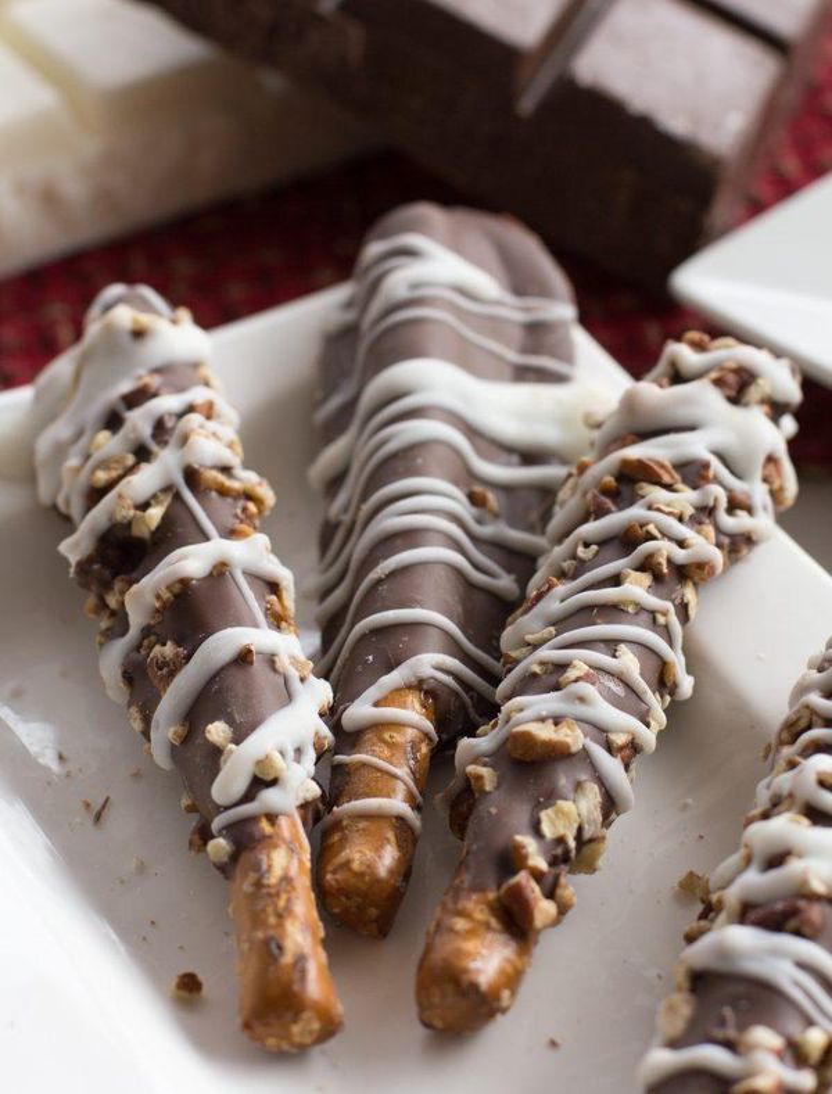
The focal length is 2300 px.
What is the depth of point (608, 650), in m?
0.320
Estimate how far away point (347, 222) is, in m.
0.472
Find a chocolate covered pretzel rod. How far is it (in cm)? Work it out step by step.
Location: (197, 630)
Edge pixels: (103, 297), (314, 1040)
Span in the image = √((314 − 103)² + (1040 − 297)²) = 772 px
True span ≈ 11.0 cm
Depth = focal length × true span ÷ span in the image = 2300 × 11.0 ÷ 772 = 32.8 cm
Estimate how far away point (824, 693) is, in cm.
31.5
